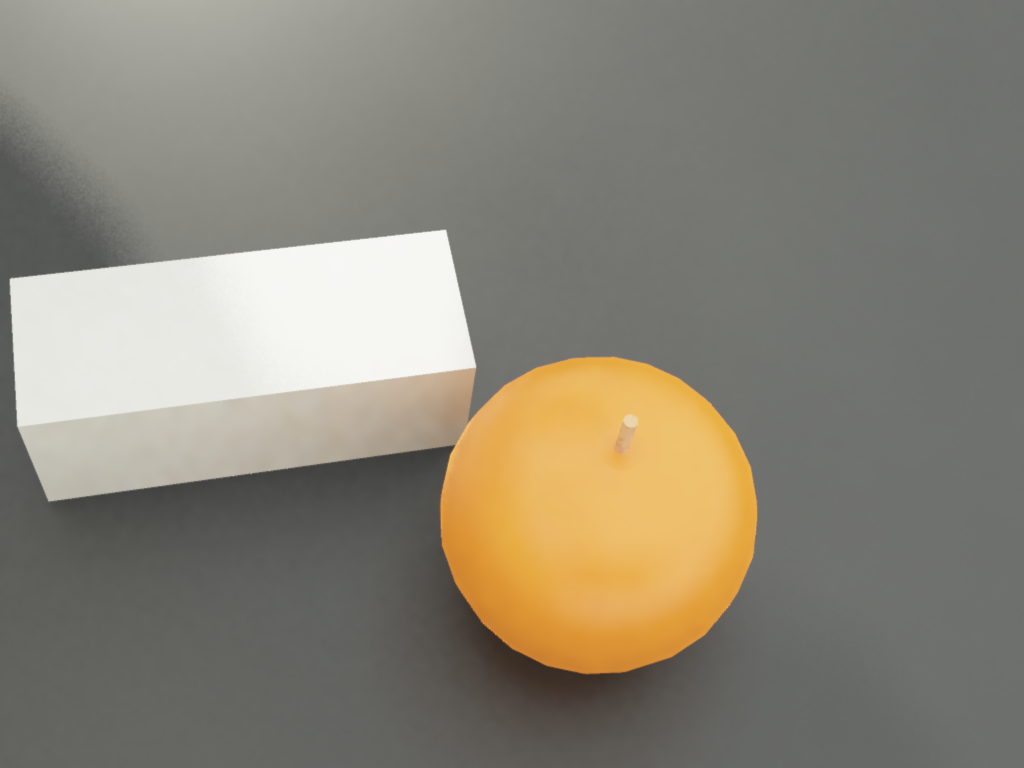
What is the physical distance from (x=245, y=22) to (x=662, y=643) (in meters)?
0.20

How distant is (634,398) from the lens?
26.5cm

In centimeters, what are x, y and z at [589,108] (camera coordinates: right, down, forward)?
(1.9, -6.8, 36.6)

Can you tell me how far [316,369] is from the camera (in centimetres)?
28.5

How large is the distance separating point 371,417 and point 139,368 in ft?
0.15

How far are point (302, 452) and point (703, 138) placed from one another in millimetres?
132

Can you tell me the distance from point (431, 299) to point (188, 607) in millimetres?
78

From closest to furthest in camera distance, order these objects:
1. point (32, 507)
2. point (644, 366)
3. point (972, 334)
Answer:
point (644, 366)
point (32, 507)
point (972, 334)

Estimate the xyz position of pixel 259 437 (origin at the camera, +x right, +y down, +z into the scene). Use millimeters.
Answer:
(-51, 11, 296)

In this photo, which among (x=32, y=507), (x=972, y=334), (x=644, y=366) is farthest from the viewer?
(x=972, y=334)

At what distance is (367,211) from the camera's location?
0.34 metres

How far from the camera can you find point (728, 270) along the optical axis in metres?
0.35

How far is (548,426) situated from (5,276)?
0.14m

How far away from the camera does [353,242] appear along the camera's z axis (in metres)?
0.30

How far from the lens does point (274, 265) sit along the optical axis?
0.970 feet

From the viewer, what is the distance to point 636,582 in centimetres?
25.4

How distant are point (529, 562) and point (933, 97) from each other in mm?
193

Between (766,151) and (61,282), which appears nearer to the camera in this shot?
(61,282)

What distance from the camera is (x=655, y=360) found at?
0.33 meters

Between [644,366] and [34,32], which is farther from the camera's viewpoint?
[34,32]

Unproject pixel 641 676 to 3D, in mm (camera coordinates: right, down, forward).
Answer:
(26, 59, 296)

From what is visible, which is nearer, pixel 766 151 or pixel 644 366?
pixel 644 366

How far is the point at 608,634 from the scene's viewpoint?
0.848 ft
